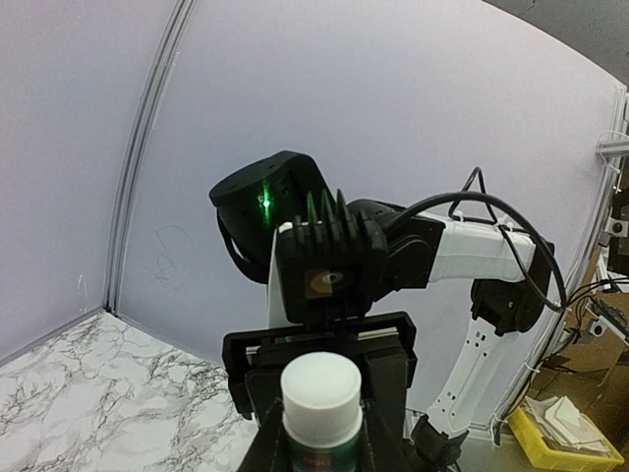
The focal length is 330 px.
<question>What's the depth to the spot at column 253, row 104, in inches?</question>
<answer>From where the picture was taken, the spot at column 253, row 104 is about 24.6 inches away.</answer>
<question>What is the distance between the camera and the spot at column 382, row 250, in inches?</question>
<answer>Seen from the camera, the spot at column 382, row 250 lies at a depth of 4.2 inches.</answer>
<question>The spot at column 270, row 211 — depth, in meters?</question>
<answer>Seen from the camera, the spot at column 270, row 211 lies at a depth of 0.191 meters.</answer>
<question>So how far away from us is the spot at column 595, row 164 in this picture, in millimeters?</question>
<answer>The depth of the spot at column 595, row 164 is 547 millimeters.</answer>
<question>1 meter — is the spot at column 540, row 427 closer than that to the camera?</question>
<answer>yep</answer>
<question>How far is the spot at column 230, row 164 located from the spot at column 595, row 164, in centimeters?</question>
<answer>The Euclidean distance from the spot at column 230, row 164 to the spot at column 595, row 164 measures 79.9 centimeters.</answer>
